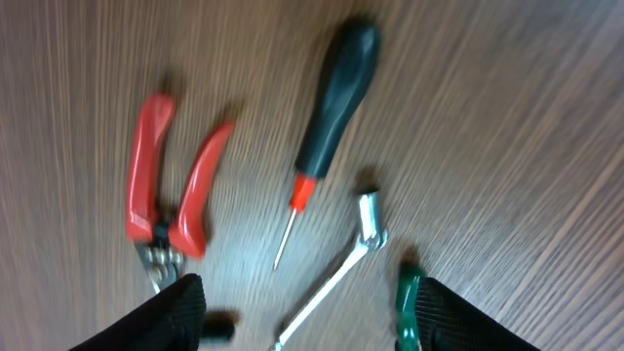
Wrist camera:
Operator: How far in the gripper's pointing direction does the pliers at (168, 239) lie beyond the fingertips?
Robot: 9.4 cm
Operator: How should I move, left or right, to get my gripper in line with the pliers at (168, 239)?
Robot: left
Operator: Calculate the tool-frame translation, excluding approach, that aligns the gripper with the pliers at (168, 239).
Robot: left: 9.1 cm, down: 5.0 cm
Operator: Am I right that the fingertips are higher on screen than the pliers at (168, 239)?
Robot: no
